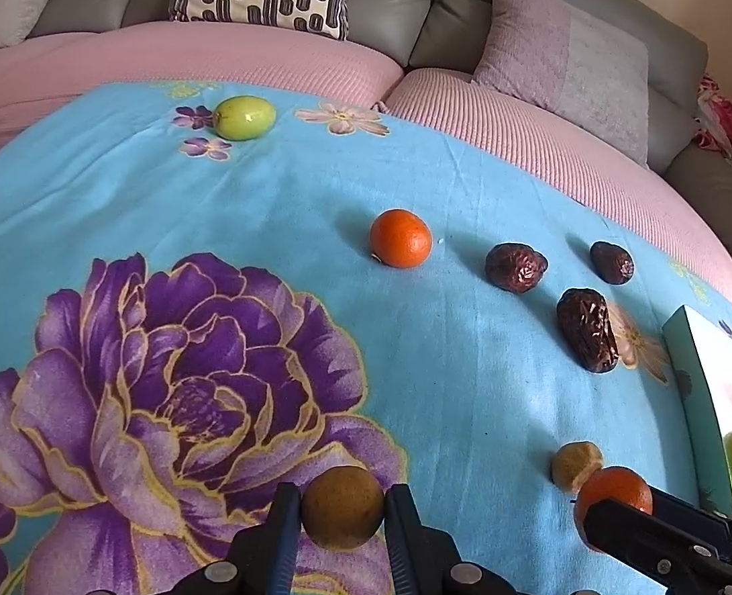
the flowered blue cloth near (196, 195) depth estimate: 237 mm
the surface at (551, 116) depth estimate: 668 mm
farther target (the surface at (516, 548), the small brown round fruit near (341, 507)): the surface at (516, 548)
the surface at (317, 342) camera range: 180 mm
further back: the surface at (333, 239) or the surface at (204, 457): the surface at (333, 239)
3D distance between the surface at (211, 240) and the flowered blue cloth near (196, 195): 47 mm
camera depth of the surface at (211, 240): 210 mm
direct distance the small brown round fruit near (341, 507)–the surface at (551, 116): 783 mm
